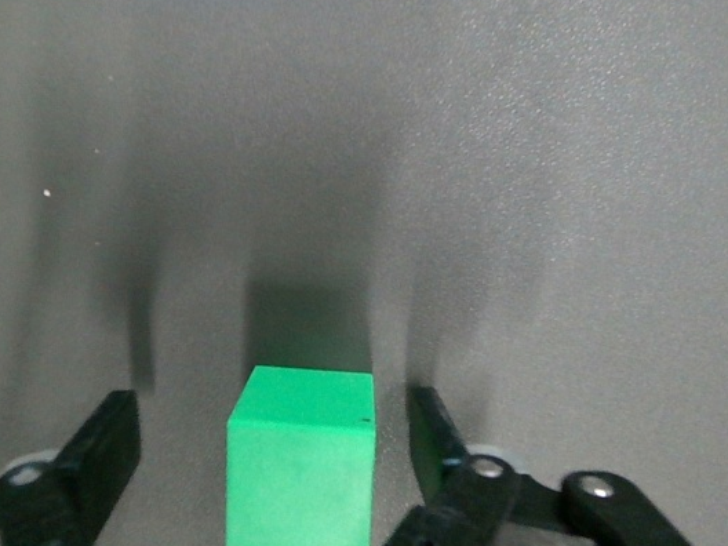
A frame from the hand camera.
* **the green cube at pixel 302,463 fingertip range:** 1.9 in
